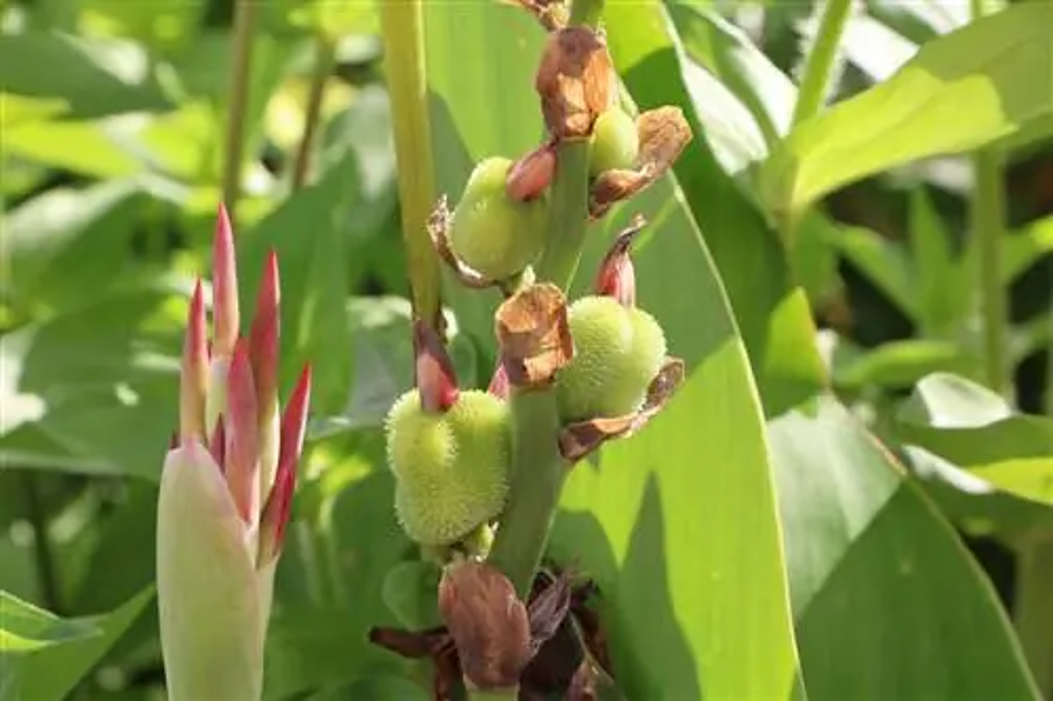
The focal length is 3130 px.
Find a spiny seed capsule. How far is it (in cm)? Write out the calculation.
Position in the image: (449, 466)
Edge pixels: (434, 544), (462, 392)
Span in pixels = √((462 - 434)² + (544 - 392)²) = 155 px
Real span ≈ 2.7 cm
Depth = focal length · real span / span in pixels = 3130 · 2.7 / 155 = 54.5 cm
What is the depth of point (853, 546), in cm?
69.5
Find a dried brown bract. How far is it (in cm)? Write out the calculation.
Position in the image: (626, 424)
Edge pixels: (563, 455), (683, 375)
Span in pixels = √((683 - 563)² + (455 - 375)²) = 144 px
Real span ≈ 2.5 cm
Depth = focal length · real span / span in pixels = 3130 · 2.5 / 144 = 54.3 cm
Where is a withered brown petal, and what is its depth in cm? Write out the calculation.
Position in the image: (485, 624)
Edge pixels: (462, 563), (508, 687)
Span in pixels = √((508 - 462)² + (687 - 563)²) = 132 px
Real span ≈ 2.3 cm
Depth = focal length · real span / span in pixels = 3130 · 2.3 / 132 = 54.5 cm
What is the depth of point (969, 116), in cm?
71.8
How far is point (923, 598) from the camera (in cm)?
69.5
